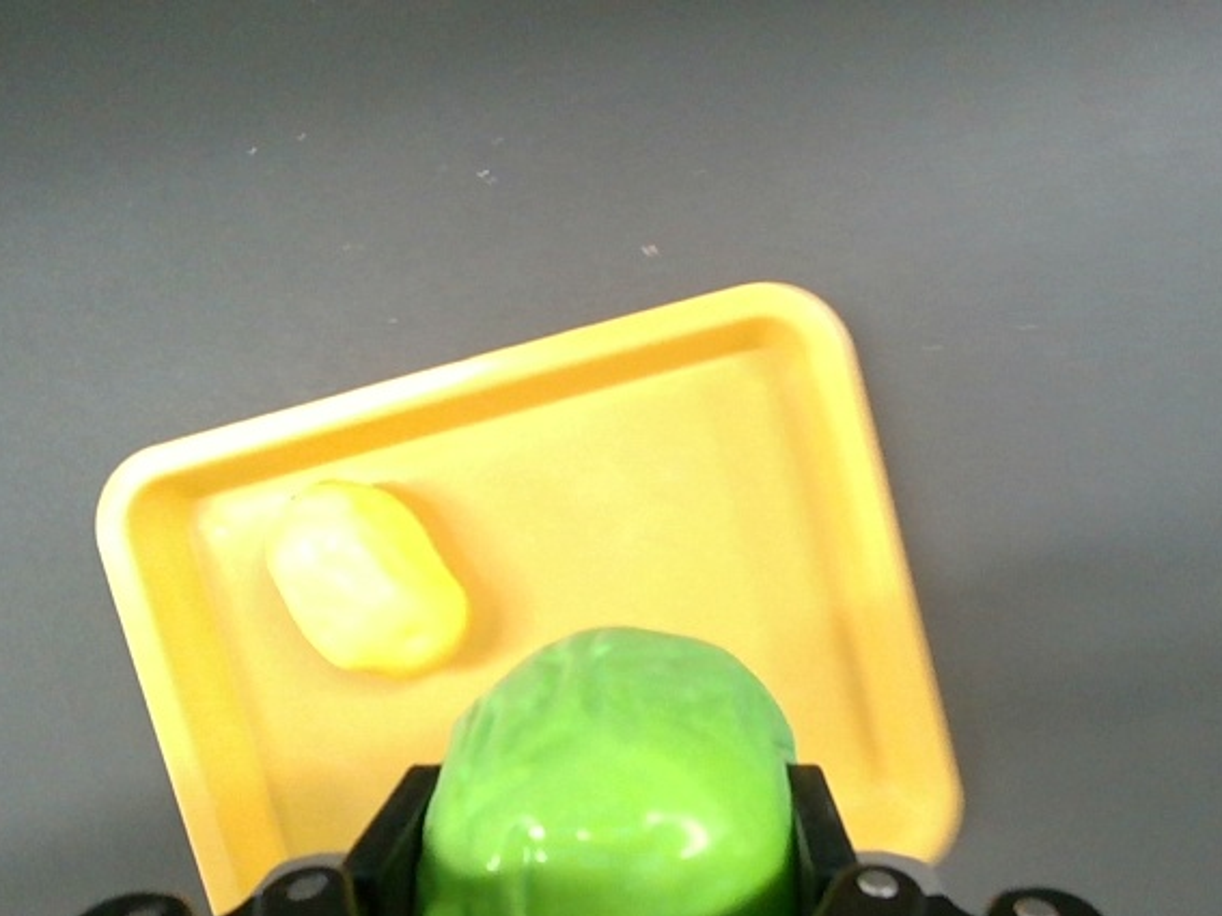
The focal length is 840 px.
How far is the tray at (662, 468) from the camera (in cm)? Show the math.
Physical size ≈ 31.5 cm
Edge pixels: (159, 742), (901, 556)
Size in the image = √((901 − 159)² + (742 − 556)²) = 765 px
Depth = focal length × physical size / size in the image = 840 × 31.5 / 765 = 34.6 cm
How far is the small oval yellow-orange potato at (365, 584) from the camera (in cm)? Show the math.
Physical size ≈ 8.5 cm
Edge pixels: (305, 489), (421, 671)
Size in the image = √((421 − 305)² + (671 − 489)²) = 216 px
Depth = focal length × physical size / size in the image = 840 × 8.5 / 216 = 33.1 cm
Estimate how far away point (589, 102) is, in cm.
36.0
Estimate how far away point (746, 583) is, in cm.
36.9
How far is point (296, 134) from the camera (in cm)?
36.1
